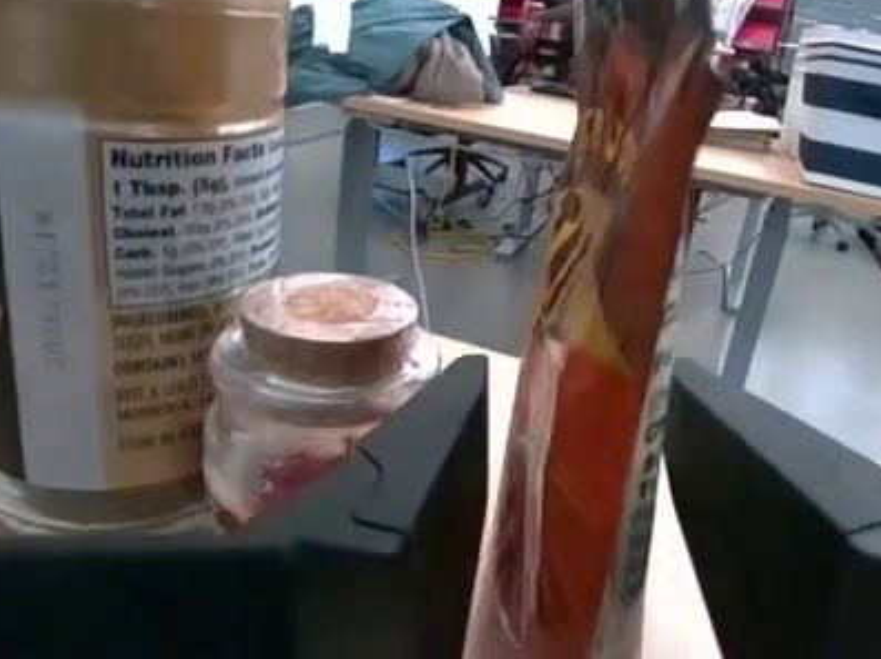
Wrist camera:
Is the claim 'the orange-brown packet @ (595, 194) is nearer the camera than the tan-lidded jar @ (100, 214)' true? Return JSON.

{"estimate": "yes"}

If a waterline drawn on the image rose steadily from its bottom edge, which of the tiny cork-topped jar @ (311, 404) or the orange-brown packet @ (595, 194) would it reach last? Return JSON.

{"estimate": "the orange-brown packet"}

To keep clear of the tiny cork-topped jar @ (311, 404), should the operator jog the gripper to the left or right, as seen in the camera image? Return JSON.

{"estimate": "right"}

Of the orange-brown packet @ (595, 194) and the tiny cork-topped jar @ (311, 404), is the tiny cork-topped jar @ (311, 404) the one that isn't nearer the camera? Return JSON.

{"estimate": "yes"}

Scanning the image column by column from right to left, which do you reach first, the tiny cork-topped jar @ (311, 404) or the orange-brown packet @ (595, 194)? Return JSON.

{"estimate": "the orange-brown packet"}

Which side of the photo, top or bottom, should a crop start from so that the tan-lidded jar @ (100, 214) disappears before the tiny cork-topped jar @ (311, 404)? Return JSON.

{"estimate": "top"}

